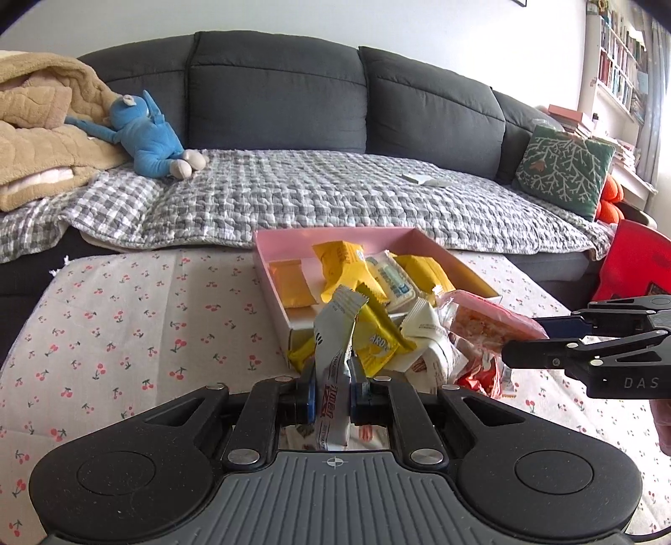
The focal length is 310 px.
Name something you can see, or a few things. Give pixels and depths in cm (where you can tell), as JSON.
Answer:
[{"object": "red chair", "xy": [632, 259]}, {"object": "cherry-print cloth", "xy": [125, 335], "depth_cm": 26.2}, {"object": "checked blanket", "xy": [335, 193], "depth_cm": 51.2}, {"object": "blue plush toy", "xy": [152, 133], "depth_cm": 56.0}]

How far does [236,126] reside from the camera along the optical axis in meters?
0.768

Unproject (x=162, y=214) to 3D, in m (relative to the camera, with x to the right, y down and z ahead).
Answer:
(-0.271, -0.117, 0.425)

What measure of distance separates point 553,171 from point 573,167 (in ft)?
0.305

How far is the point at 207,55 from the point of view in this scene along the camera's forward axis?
70.1 cm

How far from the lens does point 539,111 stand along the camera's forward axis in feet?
3.656

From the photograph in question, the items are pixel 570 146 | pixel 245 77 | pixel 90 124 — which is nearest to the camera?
pixel 90 124

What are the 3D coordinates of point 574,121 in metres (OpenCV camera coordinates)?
(1.285, -0.907, 1.135)

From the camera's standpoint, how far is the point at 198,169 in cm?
60.2

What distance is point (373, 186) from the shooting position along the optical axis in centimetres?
54.4

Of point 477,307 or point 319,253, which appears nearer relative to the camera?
point 477,307

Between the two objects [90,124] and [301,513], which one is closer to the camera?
[301,513]

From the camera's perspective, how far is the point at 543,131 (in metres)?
0.992

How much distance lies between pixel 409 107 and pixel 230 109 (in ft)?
1.885

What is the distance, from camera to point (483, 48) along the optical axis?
1.026 meters

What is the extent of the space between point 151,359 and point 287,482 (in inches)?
10.11

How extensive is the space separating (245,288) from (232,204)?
0.534 feet

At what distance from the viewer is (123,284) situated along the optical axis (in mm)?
329
